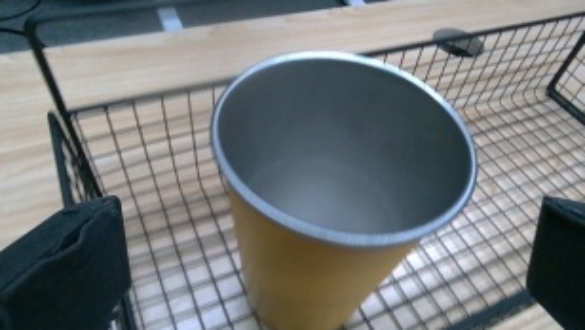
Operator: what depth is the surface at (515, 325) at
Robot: Looks like 21.6 centimetres.
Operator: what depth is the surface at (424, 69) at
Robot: Looks like 36.3 centimetres.
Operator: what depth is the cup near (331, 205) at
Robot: Looks like 19.3 centimetres.
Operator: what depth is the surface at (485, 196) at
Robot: Looks like 27.1 centimetres.
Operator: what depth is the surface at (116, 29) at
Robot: Looks like 144.4 centimetres.
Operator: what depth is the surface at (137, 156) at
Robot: Looks like 26.6 centimetres.
